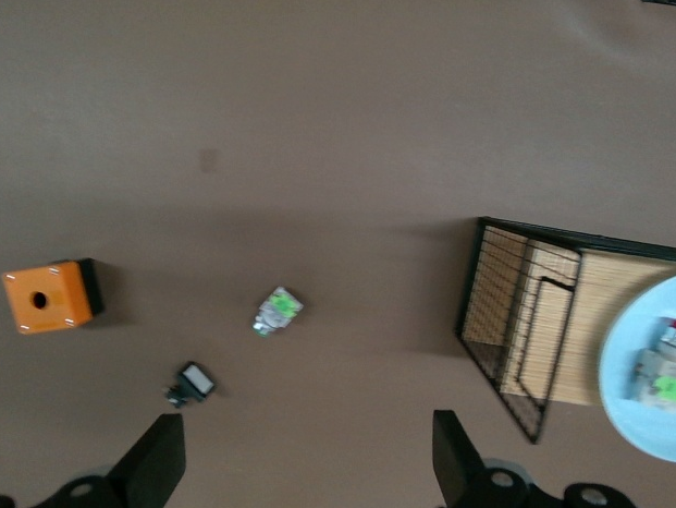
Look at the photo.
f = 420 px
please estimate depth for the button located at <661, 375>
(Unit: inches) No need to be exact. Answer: 15
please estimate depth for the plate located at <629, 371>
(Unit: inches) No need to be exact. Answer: 16
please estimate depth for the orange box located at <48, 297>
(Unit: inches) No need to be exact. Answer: 20
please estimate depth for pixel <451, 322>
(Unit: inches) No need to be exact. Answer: 22
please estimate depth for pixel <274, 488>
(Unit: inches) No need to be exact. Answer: 24
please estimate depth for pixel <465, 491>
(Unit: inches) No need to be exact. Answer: 4
